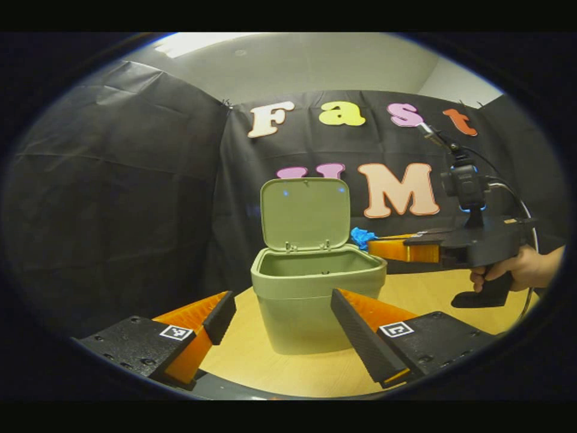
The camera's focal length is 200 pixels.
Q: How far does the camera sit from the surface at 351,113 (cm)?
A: around 76.6 cm
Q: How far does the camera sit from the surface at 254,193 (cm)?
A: around 94.3 cm
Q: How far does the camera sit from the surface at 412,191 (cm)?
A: around 68.1 cm
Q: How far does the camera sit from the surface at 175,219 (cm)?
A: around 68.6 cm
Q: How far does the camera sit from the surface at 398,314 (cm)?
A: around 8.7 cm
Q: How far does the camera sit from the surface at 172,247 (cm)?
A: around 66.5 cm
